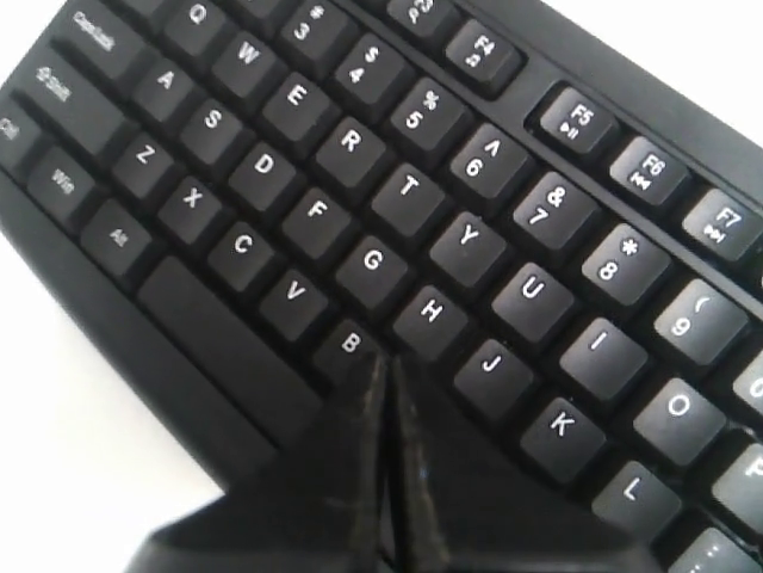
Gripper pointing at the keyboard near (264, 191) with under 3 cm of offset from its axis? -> no
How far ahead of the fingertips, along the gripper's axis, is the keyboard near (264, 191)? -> Around 4.7 cm to go.
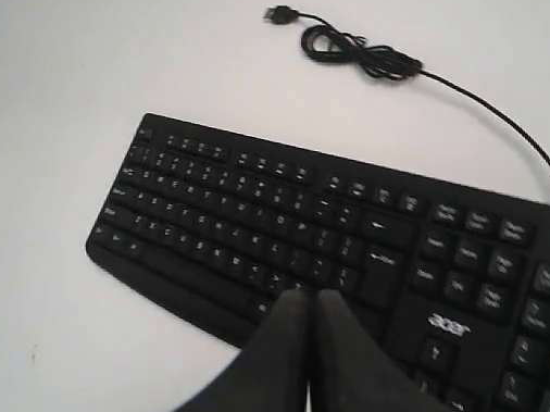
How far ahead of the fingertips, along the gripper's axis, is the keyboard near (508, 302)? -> Around 14.4 cm to go.
